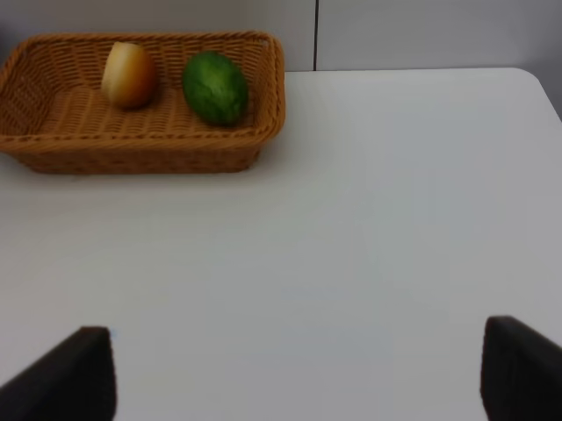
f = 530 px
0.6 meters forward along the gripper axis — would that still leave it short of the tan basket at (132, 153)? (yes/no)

no

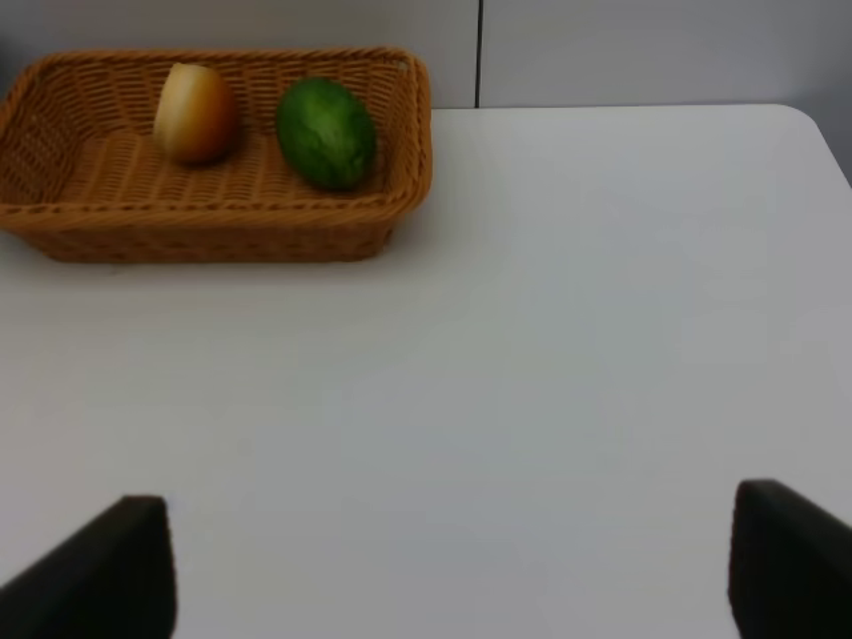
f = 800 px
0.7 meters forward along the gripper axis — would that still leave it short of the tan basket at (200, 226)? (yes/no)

no

